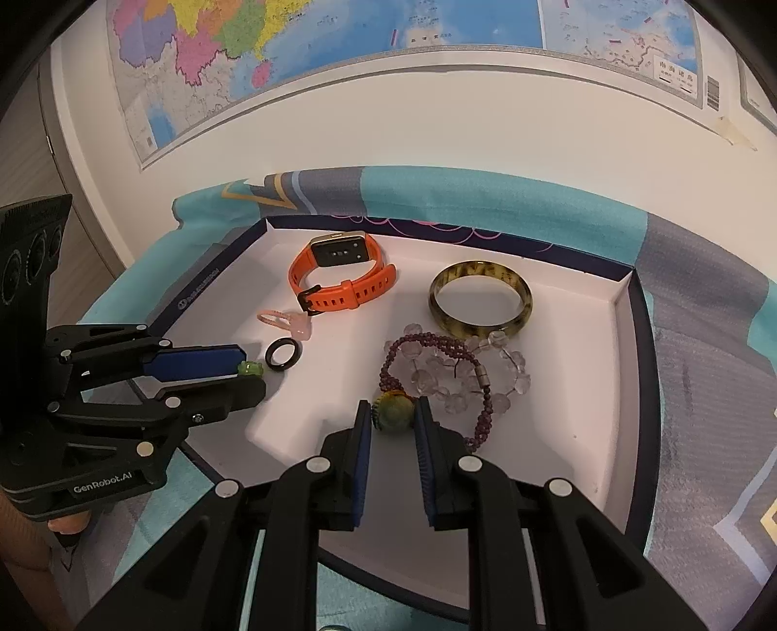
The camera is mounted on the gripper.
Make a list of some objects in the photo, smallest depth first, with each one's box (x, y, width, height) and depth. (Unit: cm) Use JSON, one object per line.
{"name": "dark red beaded bracelet", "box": [379, 332, 114, 121], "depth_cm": 14.0}
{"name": "green bangle bracelet", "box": [428, 261, 105, 78], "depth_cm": 15.1}
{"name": "pink hair clip", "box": [256, 310, 55, 31], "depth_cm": 17.7}
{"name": "orange smart watch", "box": [288, 232, 108, 84], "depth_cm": 20.6}

